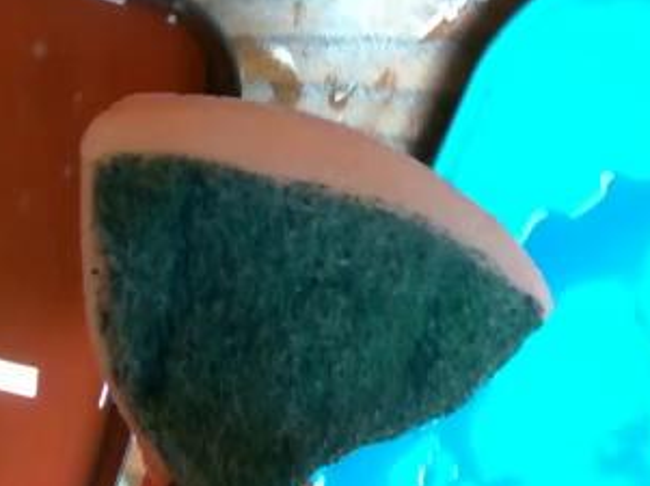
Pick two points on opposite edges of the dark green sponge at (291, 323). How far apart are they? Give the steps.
Real size ≈ 3.8 cm
Edge pixels: (166, 157), (379, 439)
Size in the image = √((379 − 166)² + (439 − 157)²) = 353 px
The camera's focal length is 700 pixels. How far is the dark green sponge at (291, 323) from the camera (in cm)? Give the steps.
Depth = focal length × real size / size in the image = 700 × 3.8 / 353 = 7.5 cm
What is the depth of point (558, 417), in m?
0.259
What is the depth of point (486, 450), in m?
0.264
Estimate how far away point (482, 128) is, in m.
0.212
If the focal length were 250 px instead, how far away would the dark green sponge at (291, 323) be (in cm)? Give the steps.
Depth = focal length × real size / size in the image = 250 × 3.8 / 353 = 2.7 cm
